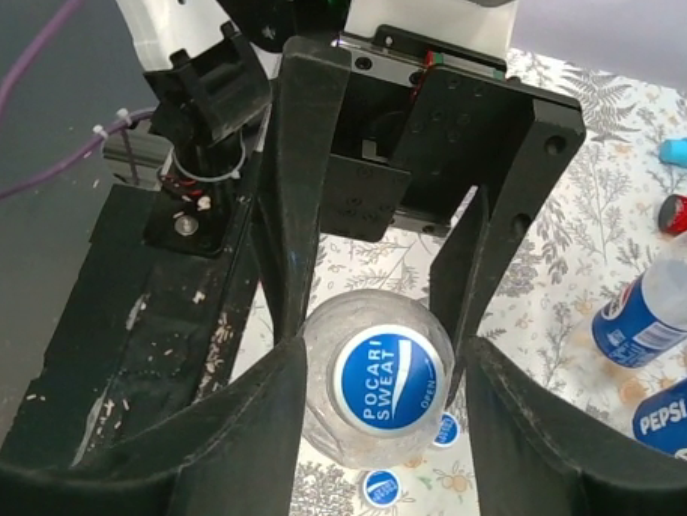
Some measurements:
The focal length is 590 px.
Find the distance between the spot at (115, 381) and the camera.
The depth is 47.4 cm.
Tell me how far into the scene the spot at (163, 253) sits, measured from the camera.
Somewhere near 53.2 cm.
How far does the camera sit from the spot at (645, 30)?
Close to 70.8 cm.
